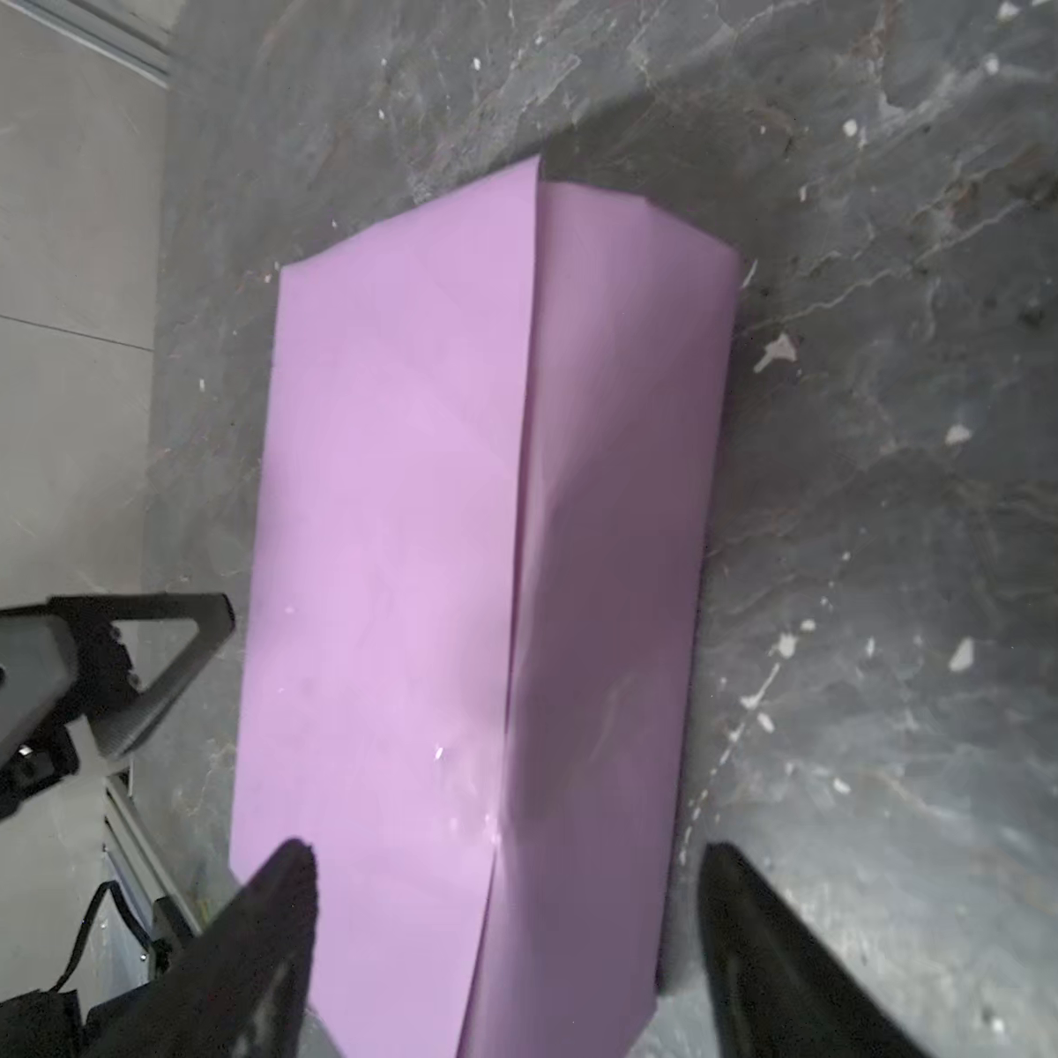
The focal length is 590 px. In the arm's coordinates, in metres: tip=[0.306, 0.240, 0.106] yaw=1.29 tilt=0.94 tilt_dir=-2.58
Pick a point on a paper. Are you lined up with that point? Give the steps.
Paper: pixel (432, 549)
Where the gripper would land if it went straight down: (749, 752)
Offset right in the picture ≈ -0.037 m
Offset up in the picture ≈ 0.051 m
Picture right, in the arm's axes = (cos(yaw), sin(yaw)) = (cos(1.29), sin(1.29)) = (0.277, 0.961)
Picture up, in the arm's axes = (-sin(yaw), cos(yaw)) = (-0.961, 0.277)
Move = offset right × picture right + offset up × picture up = -0.037 × (0.277, 0.961) + 0.051 × (-0.961, 0.277) = (-0.059, -0.021) m
Target = tip + move = (0.306, 0.240) + (-0.059, -0.021) = (0.247, 0.219) m
Distance to move = √((-0.059)² + (-0.021)²) = 0.063 m
Lined up (within 0.02 m)? 0.063 ≥ 0.02, so no
